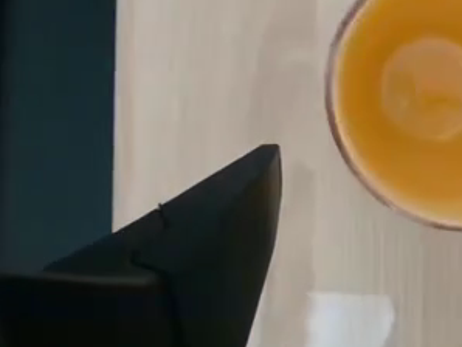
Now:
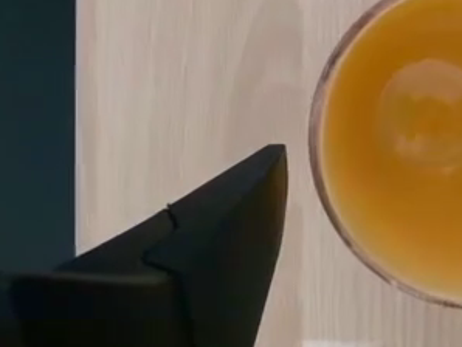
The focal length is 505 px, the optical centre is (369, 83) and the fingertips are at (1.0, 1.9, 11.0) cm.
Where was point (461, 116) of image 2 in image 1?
[458, 90]
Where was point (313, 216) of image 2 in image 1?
[326, 175]
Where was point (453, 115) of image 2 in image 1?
[451, 88]
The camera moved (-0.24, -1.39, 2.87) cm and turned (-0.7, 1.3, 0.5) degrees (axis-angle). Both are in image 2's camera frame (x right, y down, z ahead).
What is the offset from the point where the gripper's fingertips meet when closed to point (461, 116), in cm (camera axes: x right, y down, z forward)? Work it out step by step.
Match in image 1: (458, 90)
Lens distortion: small
Without the rotation = (458, 90) rotated by (0.7, -1.3, -0.5) degrees = (446, 83)
Disparity in y = 83 − 116 = -33 px
Pixels from centre = 83 − 83 = 0 px
Depth = (focal length × move down − pixels from centre × move ahead) ÷ disparity = (505 × (-1.39) − 0 × 2.87) ÷ (-33) = (-701.95 − 0) ÷ (-33) = -701.95 ÷ (-33) = 21.3 cm
Right of the camera = (x − centre x) × depth ÷ focal length = (461 − 369) × 21.3 ÷ 505 = 3.9 cm
Down from the camera = (y − centre y) × depth ÷ focal length = (116 − 83) × 21.3 ÷ 505 = 1.4 cm
From the fingertips = (right, down, depth) − fingertips = (3.9, 1.4, 21.3) − (1.0, 1.9, 11.0) = (2.9, -0.5, 10.3) cm
Between the fingers? no
